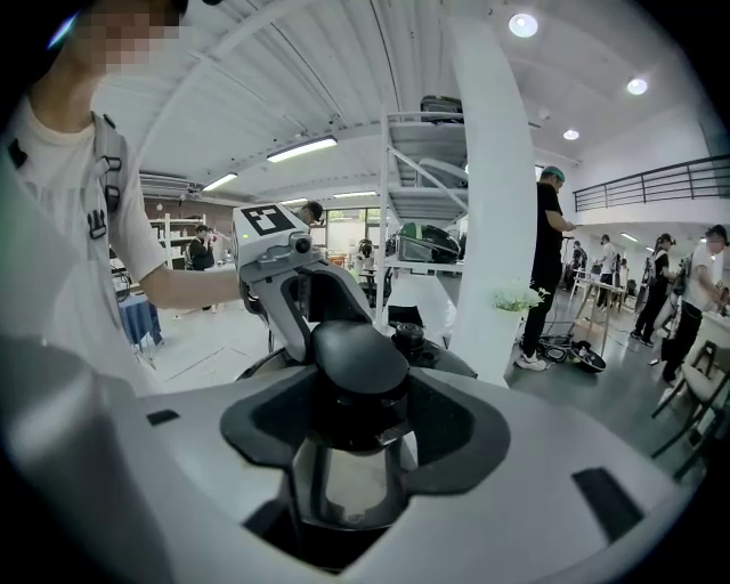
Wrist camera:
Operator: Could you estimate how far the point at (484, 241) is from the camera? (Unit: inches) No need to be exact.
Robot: approx. 23in
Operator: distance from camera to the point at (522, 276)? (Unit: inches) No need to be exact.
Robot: approx. 21in
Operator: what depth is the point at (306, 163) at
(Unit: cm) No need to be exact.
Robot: approx. 323cm
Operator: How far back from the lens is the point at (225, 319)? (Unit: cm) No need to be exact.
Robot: approx. 229cm
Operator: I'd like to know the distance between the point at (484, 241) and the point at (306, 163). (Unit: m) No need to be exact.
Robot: approx. 4.03m
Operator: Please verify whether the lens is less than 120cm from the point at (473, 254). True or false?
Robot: true
